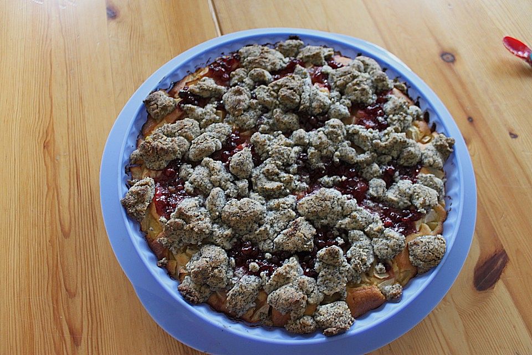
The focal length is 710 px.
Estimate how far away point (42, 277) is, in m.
0.612
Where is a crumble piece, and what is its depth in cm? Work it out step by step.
Position in the image: (159, 151)
Edge pixels: (129, 158), (189, 143)
Size in the image = √((189 - 129)² + (158 - 143)²) = 62 px
True size ≈ 5.0 cm
Depth = focal length × true size / size in the image = 710 × 5.0 / 62 = 57.3 cm
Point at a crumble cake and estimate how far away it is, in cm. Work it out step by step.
Position in the image: (291, 187)
Edge pixels: (130, 160), (443, 212)
Size in the image = √((443 - 130)² + (212 - 160)²) = 317 px
True size ≈ 25.9 cm
Depth = focal length × true size / size in the image = 710 × 25.9 / 317 = 58.0 cm
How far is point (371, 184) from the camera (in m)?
0.579
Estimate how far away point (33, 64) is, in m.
0.727
